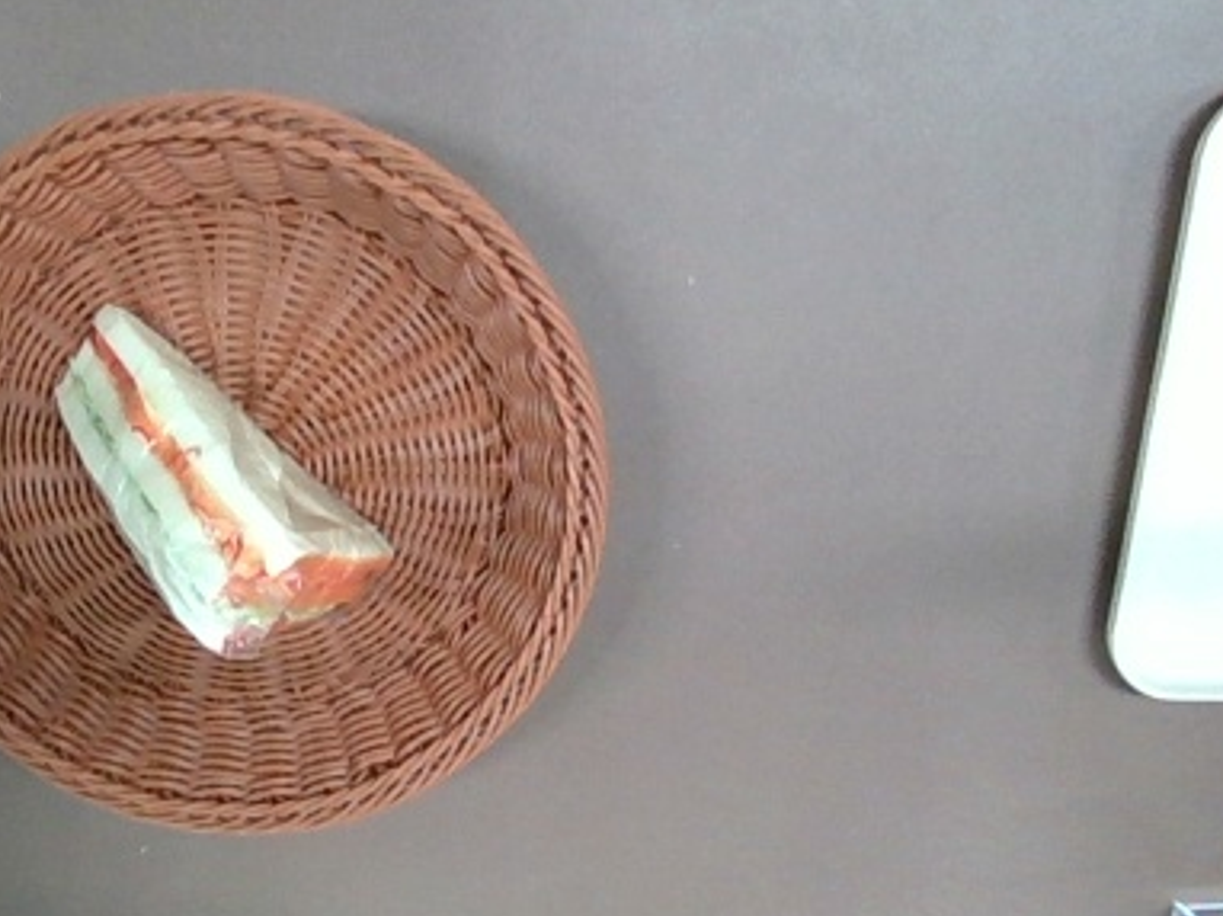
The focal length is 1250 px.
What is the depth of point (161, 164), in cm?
47.3
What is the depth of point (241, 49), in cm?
49.0
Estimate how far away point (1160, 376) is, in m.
0.52
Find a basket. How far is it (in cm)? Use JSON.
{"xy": [453, 309], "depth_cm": 50.6}
